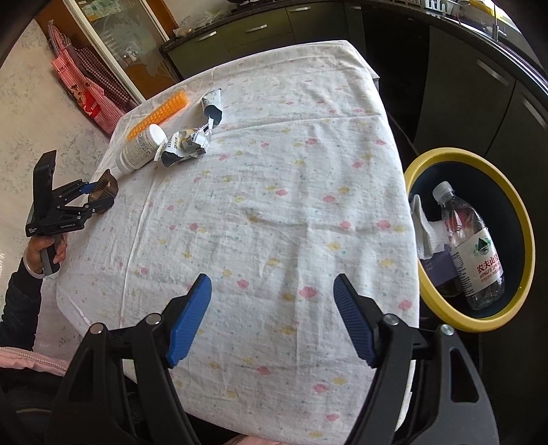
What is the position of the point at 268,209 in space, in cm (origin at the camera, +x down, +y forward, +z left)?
(-1.3, 17.6, 0.2)

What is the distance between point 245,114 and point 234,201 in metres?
0.140

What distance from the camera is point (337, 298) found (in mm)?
107

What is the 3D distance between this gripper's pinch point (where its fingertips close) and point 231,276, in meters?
0.044

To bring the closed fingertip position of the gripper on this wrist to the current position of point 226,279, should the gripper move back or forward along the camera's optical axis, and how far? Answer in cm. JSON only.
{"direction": "forward", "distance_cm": 3.0}

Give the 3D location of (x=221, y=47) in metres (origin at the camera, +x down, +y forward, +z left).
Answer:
(-1.223, 1.039, 0.349)

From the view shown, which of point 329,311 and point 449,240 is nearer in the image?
point 329,311

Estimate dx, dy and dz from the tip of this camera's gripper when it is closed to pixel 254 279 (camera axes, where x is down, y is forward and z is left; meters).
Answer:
(0.004, 0.024, 0.013)

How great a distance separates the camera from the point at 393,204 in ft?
0.474

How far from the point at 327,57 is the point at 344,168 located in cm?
26.1

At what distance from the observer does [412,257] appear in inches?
4.90

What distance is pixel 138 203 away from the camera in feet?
0.795

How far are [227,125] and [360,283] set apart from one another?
0.791ft

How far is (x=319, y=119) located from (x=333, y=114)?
0.018m

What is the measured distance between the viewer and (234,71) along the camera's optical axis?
0.328 m

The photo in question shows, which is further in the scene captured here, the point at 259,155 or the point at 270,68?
the point at 270,68

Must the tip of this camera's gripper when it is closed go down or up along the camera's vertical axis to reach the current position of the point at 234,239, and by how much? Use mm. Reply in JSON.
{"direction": "up", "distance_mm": 24}

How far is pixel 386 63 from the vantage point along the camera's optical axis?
752 millimetres

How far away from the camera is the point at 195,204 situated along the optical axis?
20.5cm

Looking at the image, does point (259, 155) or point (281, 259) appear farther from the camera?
point (259, 155)

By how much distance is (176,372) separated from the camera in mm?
134

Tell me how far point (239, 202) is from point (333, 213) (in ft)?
0.274

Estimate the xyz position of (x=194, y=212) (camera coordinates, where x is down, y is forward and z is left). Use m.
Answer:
(-0.012, 0.201, 0.077)

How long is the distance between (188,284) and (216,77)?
391 millimetres

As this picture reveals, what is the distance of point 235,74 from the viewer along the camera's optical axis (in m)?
0.329

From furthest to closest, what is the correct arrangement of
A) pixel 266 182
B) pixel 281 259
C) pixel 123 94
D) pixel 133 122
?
pixel 123 94, pixel 133 122, pixel 266 182, pixel 281 259

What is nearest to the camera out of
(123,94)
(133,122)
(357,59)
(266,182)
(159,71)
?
(266,182)
